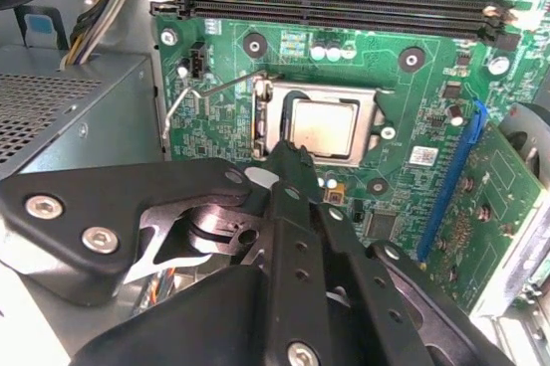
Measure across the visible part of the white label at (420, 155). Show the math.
True size ≈ 1.5 cm
Endpoints: (410, 154), (437, 157)
Size in pixels = √((437 − 410)² + (157 − 154)²) = 27 px
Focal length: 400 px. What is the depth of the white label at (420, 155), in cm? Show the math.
Distance = focal length × true size ÷ size in pixels = 400 × 1.5 ÷ 27 = 22.2 cm
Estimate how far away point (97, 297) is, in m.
0.071
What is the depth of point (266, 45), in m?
0.194
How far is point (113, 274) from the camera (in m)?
0.069
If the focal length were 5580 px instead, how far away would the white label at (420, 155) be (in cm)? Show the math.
Distance = focal length × true size ÷ size in pixels = 5580 × 1.5 ÷ 27 = 310.0 cm
